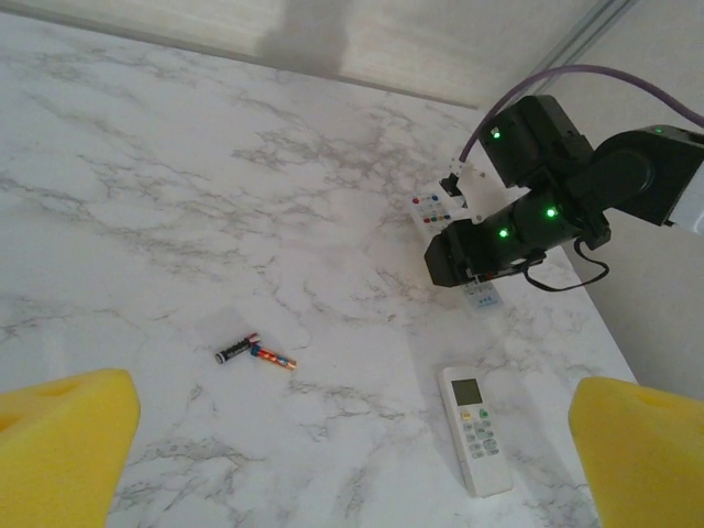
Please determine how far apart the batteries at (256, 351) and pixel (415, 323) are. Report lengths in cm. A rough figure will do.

About 20 cm.

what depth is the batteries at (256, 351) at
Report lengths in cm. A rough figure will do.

39 cm.

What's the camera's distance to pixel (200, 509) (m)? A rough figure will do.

That's 0.31 m.

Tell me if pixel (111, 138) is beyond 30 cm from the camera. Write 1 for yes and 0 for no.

1

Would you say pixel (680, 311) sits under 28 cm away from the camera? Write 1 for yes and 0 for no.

0

